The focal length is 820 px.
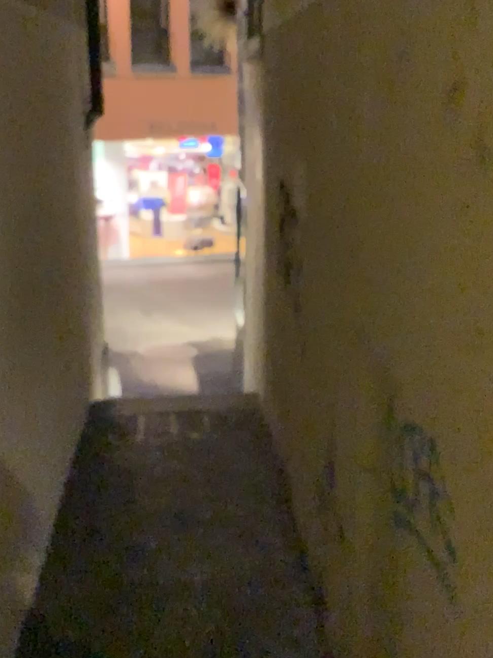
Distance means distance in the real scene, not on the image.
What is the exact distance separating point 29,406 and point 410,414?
2266mm

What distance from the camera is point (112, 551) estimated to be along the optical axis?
4222mm

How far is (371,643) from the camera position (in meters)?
2.84

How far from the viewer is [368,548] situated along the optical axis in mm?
2786

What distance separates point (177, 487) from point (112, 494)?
0.38 m

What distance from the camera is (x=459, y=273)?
1.69 meters

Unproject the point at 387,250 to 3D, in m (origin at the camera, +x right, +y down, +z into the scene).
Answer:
(0.39, -0.22, 2.24)

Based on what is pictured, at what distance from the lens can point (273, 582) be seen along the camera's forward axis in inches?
154

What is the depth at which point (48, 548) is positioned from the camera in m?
4.23

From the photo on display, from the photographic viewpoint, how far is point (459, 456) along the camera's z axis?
1.77m

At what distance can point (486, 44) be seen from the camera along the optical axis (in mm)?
1480

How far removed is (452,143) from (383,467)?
1.16 m

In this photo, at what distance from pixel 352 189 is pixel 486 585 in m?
1.32

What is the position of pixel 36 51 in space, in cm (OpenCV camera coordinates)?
(-108, -142, 419)

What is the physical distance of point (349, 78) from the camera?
2.57 m

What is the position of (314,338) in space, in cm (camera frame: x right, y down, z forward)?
(29, 4, 345)
